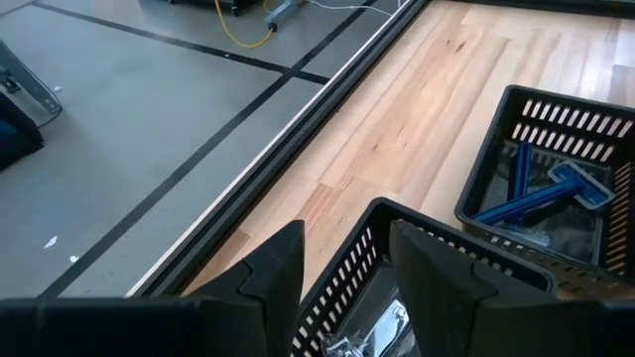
How far does the camera sit from the surface at 133,241? Use a full sentence.
The estimated depth of the surface at 133,241 from the camera is 140.5 centimetres.
Which has the larger distance to the camera, the surface at 101,270 or the surface at 484,282? Use a full sentence.
Of the surface at 101,270 and the surface at 484,282, the more remote from the camera is the surface at 101,270.
Given 11 centimetres, is the surface at 398,207 nearer the camera than that?
No
